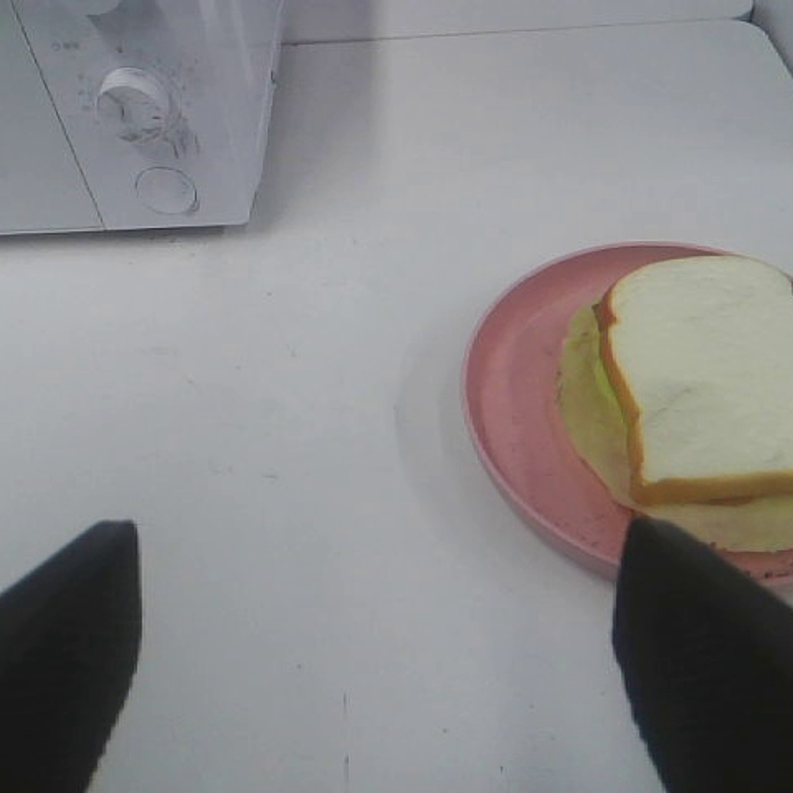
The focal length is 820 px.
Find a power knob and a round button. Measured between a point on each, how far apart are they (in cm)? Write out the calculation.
Power knob: at (136, 106), depth ≈ 43.6 cm
Round button: at (166, 189), depth ≈ 49.8 cm
Gap in the image plane ≈ 3.0 cm
Depth gap = 49.8 - 43.6 = 6.2 cm
Straight-line distance = √(gap in the image plane² + depth gap²) = √(3.0² + 6.2²) = 6.9 cm
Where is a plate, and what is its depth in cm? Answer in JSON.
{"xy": [517, 430], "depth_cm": 42.1}
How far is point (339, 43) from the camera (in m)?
0.690
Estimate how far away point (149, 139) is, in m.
0.470
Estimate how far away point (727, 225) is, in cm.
52.5
